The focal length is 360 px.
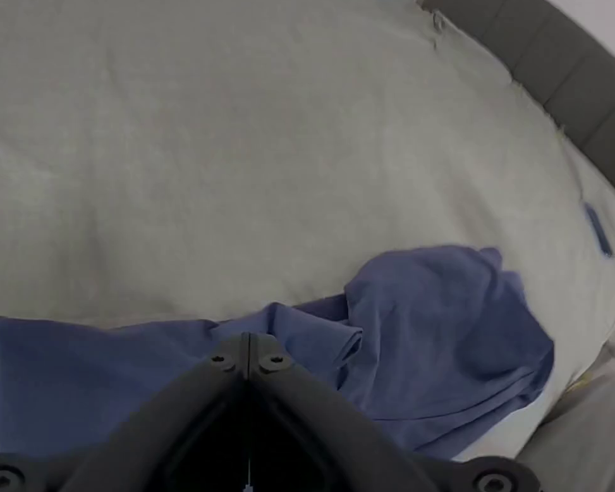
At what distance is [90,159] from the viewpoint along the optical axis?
0.798 feet

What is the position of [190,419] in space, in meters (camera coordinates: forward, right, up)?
(0.071, -0.024, -0.039)

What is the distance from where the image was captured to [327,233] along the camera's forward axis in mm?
318

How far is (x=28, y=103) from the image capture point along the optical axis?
0.23 m

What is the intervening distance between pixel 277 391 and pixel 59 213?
21.7 cm

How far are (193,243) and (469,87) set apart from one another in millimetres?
737

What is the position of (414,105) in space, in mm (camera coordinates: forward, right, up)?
(536, 180, 218)

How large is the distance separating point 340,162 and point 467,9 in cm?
101.4

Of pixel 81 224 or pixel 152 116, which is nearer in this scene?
pixel 81 224

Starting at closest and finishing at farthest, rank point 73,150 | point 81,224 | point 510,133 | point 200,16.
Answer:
1. point 81,224
2. point 73,150
3. point 200,16
4. point 510,133

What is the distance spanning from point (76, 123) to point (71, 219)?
10.1 centimetres

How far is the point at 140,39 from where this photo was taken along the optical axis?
0.35m

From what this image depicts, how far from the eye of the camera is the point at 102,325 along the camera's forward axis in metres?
0.20

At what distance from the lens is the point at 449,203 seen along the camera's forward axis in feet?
1.42

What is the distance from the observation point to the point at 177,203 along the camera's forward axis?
263 mm

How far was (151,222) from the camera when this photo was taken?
0.805ft

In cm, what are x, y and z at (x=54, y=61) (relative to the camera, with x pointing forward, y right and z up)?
(27.2, -26.1, 18.4)

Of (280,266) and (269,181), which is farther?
(269,181)

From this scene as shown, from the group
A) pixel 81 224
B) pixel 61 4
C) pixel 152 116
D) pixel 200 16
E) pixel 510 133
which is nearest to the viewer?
pixel 81 224

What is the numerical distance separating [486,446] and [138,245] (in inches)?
13.88

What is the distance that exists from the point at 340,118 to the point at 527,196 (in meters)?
0.38

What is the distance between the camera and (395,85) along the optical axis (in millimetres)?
550
